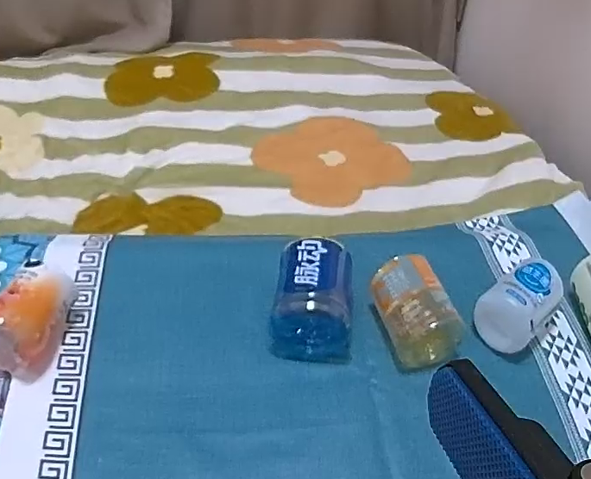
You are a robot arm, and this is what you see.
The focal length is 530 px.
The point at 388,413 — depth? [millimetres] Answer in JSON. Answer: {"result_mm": 395}
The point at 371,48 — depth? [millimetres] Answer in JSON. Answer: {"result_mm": 1412}
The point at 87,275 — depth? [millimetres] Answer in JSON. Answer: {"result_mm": 469}
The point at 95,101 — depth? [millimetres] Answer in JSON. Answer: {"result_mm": 1056}
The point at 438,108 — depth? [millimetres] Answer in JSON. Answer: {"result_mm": 1156}
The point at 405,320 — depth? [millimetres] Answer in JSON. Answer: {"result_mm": 408}
